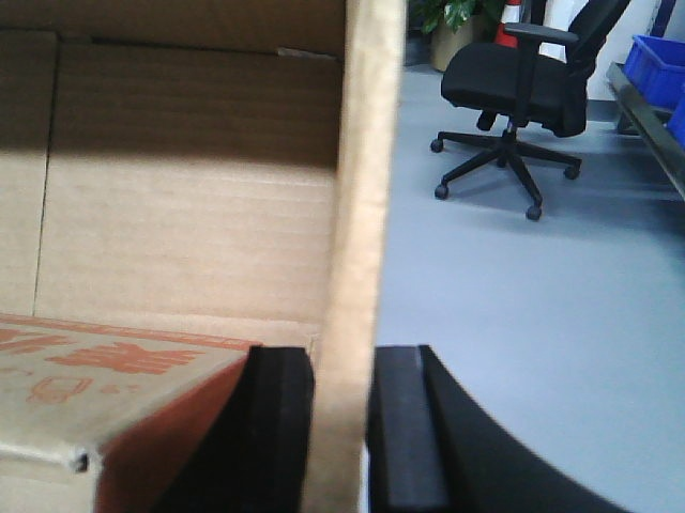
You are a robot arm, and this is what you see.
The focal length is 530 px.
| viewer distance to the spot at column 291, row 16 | 22.4 centimeters |
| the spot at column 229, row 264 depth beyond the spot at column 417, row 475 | 19.8 centimeters |
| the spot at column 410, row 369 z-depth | 9.3 centimeters |
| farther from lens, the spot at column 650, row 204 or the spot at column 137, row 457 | the spot at column 650, row 204 |
